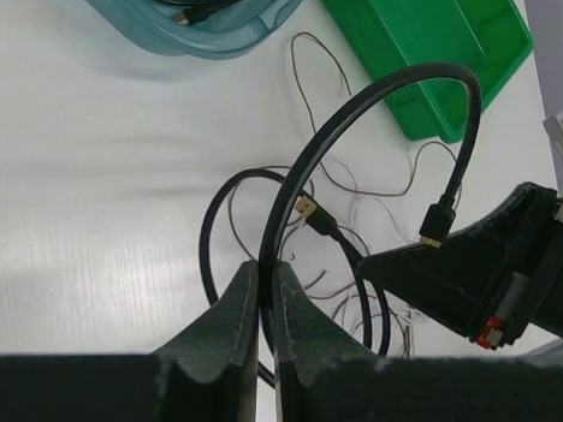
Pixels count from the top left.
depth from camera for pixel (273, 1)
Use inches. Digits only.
14.5
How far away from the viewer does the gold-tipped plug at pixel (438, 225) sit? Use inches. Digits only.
10.5
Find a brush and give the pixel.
not in this picture
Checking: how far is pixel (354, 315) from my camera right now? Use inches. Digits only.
18.7
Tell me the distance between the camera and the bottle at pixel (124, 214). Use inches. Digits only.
no bottle visible
